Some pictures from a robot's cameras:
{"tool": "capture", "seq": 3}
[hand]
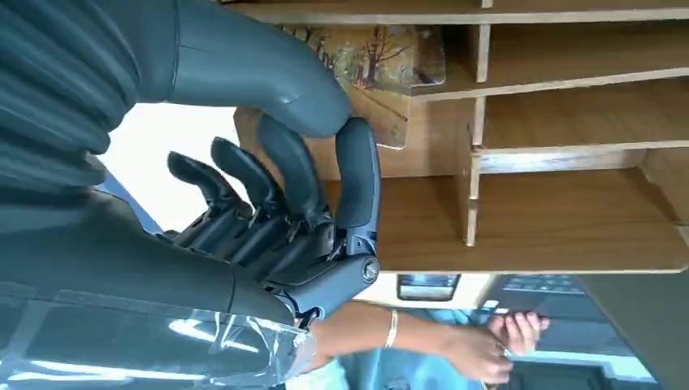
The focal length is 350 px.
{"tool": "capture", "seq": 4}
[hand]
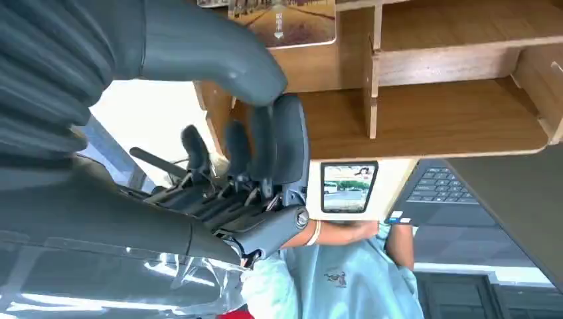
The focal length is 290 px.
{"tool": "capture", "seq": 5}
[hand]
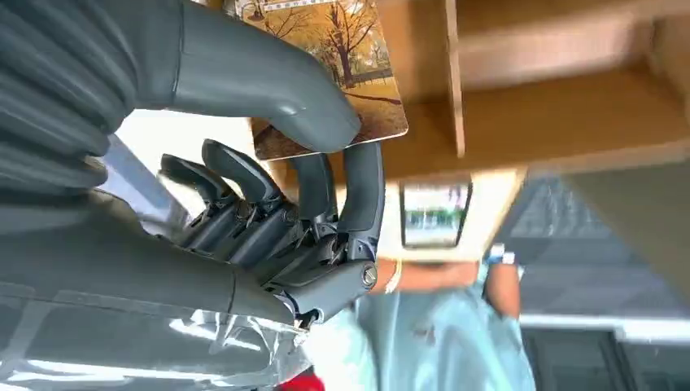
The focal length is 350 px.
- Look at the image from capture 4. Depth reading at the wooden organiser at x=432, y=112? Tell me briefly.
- Approximately 19.2 cm.
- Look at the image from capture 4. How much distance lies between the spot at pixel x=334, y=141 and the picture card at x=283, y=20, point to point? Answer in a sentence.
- They're about 8.4 cm apart.
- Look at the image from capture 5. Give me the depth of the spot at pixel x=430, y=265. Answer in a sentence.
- I'd estimate 58.7 cm.
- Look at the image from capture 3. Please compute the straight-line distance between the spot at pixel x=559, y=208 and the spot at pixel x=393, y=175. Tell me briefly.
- 10.1 cm
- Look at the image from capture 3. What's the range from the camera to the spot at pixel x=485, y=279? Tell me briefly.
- Approximately 46.9 cm.
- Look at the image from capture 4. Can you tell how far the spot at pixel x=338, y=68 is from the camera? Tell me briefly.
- Estimated at 21.5 cm.
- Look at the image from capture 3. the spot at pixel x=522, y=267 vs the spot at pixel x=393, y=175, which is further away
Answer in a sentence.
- The spot at pixel x=393, y=175, it's more distant.
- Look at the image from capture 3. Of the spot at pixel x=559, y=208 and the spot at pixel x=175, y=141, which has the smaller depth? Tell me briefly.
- The spot at pixel x=559, y=208, it seems.
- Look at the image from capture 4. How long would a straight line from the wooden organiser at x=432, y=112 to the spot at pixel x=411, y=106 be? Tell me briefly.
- Roughly 1.4 cm in a straight line.
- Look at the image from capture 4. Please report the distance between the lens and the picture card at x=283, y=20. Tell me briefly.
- 14.3 cm or so.
